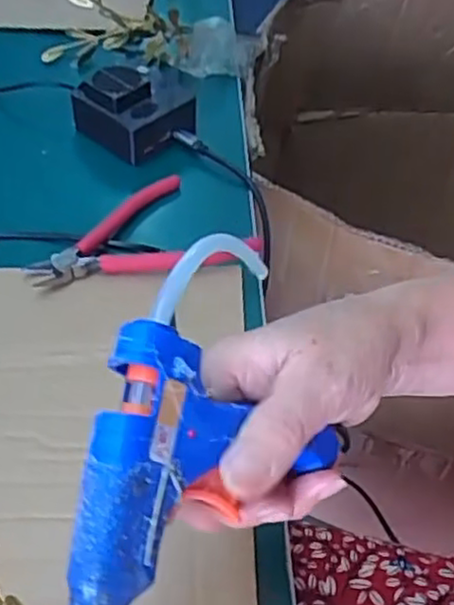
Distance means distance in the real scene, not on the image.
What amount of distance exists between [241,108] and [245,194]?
12.7 cm

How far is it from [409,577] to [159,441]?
1.053 feet

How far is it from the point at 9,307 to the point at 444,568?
35.3cm

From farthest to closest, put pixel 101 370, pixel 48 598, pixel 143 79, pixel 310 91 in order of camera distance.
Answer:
pixel 310 91, pixel 143 79, pixel 101 370, pixel 48 598

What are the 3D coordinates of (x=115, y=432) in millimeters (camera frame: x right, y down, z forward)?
(-37, 43, 223)

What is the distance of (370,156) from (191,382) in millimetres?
929

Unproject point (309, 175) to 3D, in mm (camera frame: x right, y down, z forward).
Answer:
(123, -183, 1119)

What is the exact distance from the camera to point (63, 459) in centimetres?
38.5

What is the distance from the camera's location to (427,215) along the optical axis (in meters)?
1.163

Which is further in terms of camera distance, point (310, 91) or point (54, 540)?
point (310, 91)

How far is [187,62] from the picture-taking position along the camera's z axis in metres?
0.701

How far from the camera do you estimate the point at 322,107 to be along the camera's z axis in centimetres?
104.0

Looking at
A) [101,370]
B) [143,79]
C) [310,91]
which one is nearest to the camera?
[101,370]

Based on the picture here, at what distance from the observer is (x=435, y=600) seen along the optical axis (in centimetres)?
45.4

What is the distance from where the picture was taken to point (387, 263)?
0.565 m

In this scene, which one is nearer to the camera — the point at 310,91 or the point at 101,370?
the point at 101,370

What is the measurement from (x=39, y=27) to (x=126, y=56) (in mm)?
99

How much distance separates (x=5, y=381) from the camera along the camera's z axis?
16.60 inches

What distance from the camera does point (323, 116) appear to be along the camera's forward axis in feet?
3.442

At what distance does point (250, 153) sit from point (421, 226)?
603 mm

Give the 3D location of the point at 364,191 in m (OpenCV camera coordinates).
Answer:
(0.213, -0.164, 1.147)

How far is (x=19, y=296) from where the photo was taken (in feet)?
1.546
